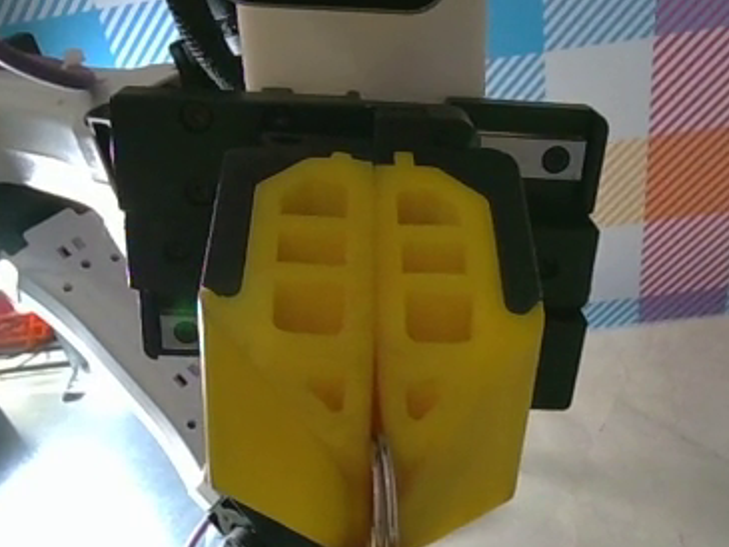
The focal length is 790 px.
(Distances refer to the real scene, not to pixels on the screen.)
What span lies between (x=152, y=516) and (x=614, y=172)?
49.3 centimetres

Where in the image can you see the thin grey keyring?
(382, 494)

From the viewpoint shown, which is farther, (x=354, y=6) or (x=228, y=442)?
(x=354, y=6)

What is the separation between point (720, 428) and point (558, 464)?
13.2 centimetres

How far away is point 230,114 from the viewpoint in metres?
0.15

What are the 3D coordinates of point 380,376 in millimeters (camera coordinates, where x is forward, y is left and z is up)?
(101, -2, -13)

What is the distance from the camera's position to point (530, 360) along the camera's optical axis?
0.11 m

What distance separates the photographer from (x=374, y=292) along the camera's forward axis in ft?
0.36

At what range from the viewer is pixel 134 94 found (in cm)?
15.0

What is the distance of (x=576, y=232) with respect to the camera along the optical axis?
16.9cm

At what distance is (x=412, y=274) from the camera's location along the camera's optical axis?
11.4 centimetres

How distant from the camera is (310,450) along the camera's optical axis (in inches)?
3.79

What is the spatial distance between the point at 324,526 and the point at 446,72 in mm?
105

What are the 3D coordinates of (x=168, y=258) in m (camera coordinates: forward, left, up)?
(0.164, 0.041, 0.003)

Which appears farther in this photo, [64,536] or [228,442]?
[64,536]

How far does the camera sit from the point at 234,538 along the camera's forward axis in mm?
440

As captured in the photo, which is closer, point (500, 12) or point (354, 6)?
point (354, 6)

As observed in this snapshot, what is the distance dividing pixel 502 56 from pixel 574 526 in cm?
36.9
